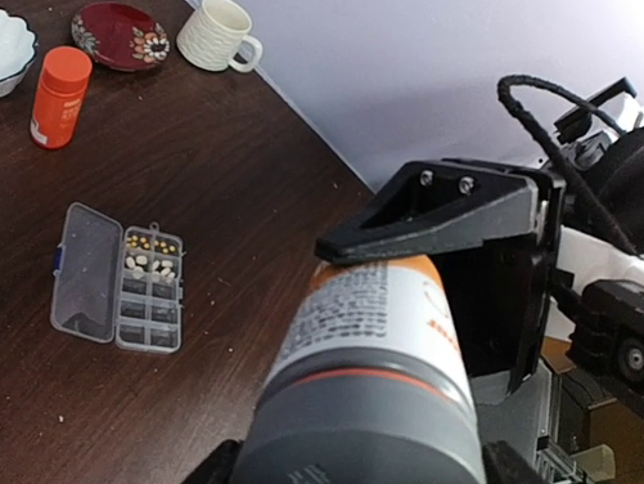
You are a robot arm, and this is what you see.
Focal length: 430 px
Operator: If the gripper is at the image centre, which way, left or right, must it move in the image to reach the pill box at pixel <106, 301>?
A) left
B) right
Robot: A
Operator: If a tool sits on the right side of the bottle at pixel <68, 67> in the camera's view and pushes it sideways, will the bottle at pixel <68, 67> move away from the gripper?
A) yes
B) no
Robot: A
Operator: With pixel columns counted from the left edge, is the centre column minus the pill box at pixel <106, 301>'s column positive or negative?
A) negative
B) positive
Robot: B
